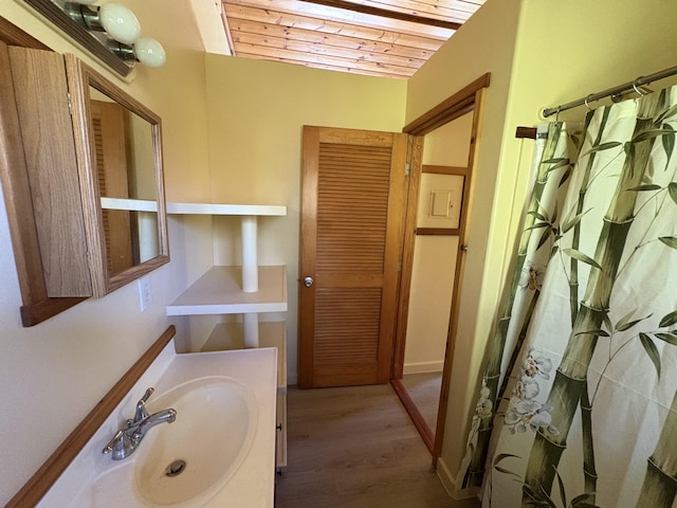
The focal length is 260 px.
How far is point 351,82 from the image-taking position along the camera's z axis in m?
1.90

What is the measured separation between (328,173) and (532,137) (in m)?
1.20

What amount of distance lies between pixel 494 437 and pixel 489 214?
1.10 meters

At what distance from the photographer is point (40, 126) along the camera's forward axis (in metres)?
0.51

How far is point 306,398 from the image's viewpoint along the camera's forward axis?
6.80 ft

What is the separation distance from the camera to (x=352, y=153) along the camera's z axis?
6.27ft

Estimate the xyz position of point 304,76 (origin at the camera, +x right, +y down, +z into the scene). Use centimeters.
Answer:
(-24, -124, 185)

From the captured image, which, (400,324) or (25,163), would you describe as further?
(400,324)

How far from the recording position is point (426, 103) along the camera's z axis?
1.68 metres

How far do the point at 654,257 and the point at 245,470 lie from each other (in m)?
1.29

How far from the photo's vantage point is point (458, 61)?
1351 millimetres

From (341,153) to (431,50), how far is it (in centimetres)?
114

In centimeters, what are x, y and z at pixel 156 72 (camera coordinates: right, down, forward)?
(-72, -72, 104)

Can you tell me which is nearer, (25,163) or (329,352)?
(25,163)

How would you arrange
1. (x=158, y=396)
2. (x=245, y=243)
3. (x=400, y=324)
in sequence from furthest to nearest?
(x=400, y=324)
(x=245, y=243)
(x=158, y=396)

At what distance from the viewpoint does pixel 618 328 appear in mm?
839

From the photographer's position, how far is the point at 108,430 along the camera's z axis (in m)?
0.74

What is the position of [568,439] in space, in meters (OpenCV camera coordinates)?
(0.84, 0.68, 0.96)

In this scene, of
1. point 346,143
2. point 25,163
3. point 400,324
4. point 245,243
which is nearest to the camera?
point 25,163

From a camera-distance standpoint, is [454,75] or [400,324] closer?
[454,75]

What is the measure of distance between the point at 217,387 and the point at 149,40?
117 centimetres

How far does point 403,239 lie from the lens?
2090 millimetres

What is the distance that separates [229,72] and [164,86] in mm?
831
